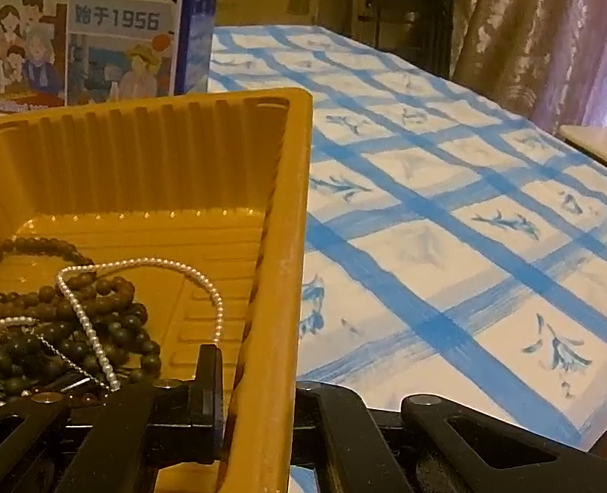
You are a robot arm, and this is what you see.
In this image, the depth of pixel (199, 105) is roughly 27 cm.
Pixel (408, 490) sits 6 cm from the camera.
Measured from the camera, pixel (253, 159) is 28 cm away.
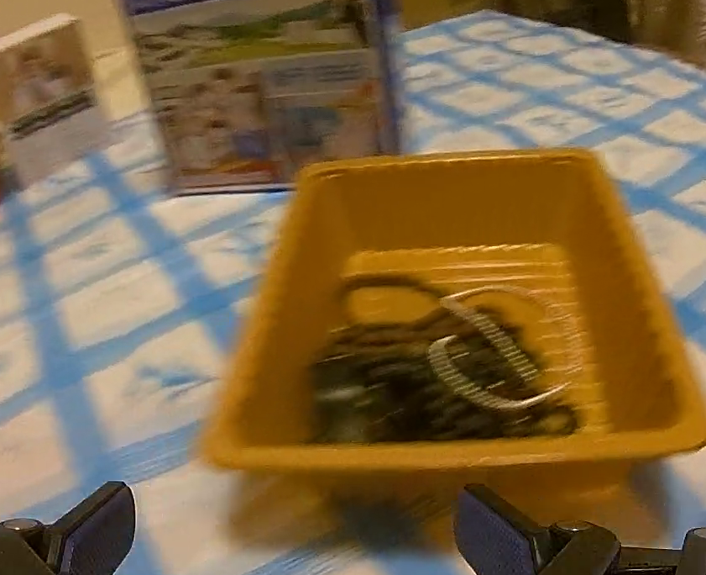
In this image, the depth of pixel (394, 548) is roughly 26 cm.
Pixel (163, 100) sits 53 cm from the camera.
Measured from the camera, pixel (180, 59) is 51 cm away.
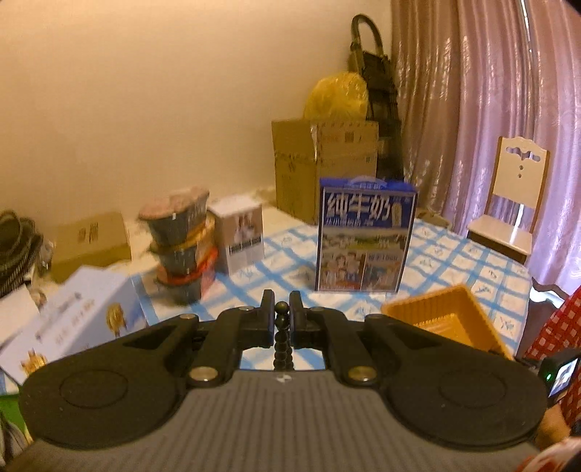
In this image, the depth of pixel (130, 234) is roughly 99 cm.
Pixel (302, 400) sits 5 cm from the camera.
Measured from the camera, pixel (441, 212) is 175 cm away.
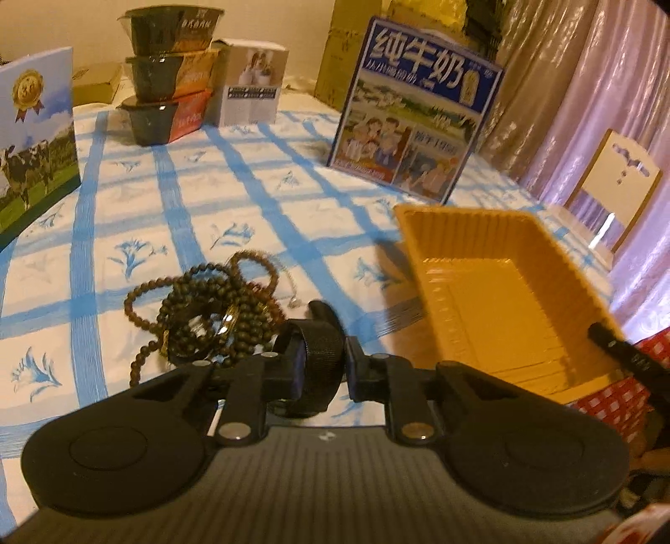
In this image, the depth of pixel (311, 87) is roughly 108 cm.
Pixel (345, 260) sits 35 cm from the camera.
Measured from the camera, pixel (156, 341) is 21 cm away.
